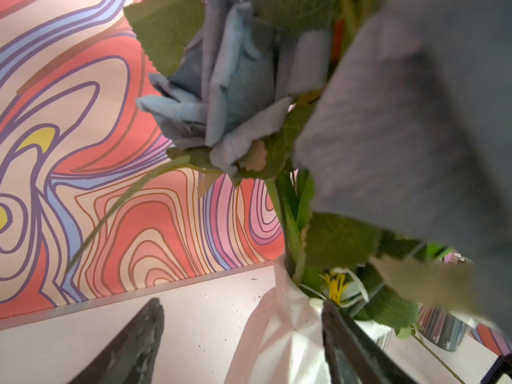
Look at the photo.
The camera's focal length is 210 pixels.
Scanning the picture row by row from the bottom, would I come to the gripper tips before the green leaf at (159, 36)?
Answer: Yes.
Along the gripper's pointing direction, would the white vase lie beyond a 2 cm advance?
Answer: No
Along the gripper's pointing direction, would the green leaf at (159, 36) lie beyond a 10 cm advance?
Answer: No
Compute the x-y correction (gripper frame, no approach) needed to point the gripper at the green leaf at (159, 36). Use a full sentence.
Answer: It's 3.8 cm to the left and 10.3 cm up in the gripper's frame.
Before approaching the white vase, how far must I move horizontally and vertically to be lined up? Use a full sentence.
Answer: Move the gripper 2.3 cm to the right and 4.8 cm down.
